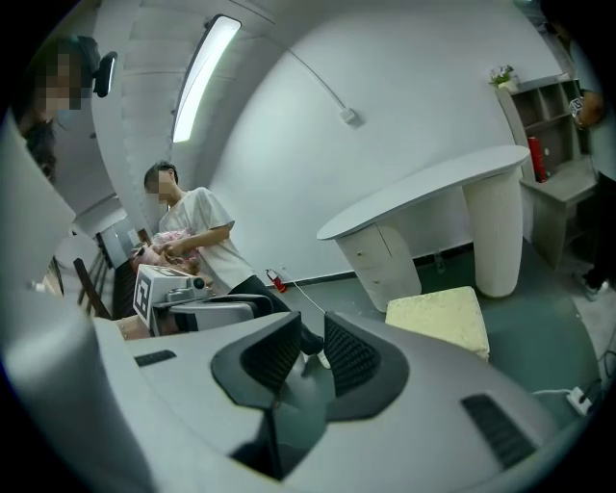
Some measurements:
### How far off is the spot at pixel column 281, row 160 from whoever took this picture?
The camera is 45.7 inches from the spot at pixel column 281, row 160.

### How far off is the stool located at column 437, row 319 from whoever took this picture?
The camera is 13.5 inches from the stool located at column 437, row 319.

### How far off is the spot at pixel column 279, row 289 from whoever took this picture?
The camera is 78.0 inches from the spot at pixel column 279, row 289.

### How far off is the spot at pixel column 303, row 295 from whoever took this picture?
The camera is 65.4 inches from the spot at pixel column 303, row 295.

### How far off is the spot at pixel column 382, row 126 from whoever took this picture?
The camera is 28.1 inches from the spot at pixel column 382, row 126.

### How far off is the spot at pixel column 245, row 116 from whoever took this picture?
The camera is 42.1 inches from the spot at pixel column 245, row 116.

